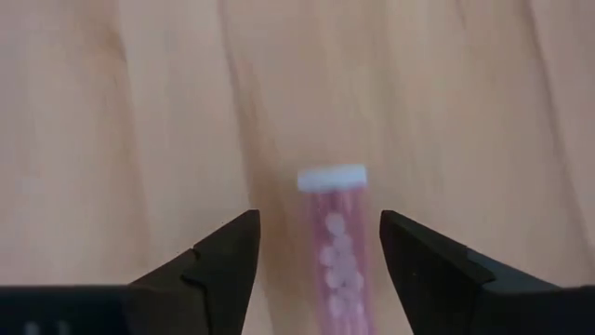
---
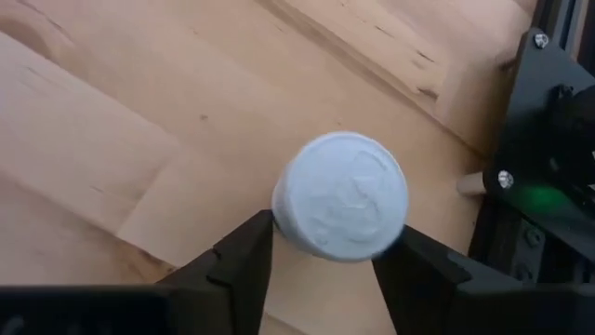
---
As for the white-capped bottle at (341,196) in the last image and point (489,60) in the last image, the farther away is point (489,60) in the last image.
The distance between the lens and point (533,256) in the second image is 6.1 inches.
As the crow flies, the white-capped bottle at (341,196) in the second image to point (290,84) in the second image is 3.7 inches.
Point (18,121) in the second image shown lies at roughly 4.4 inches from the camera.
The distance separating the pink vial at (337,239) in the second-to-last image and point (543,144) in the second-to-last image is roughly 3.9 inches.
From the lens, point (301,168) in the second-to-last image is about 5.1 inches away.
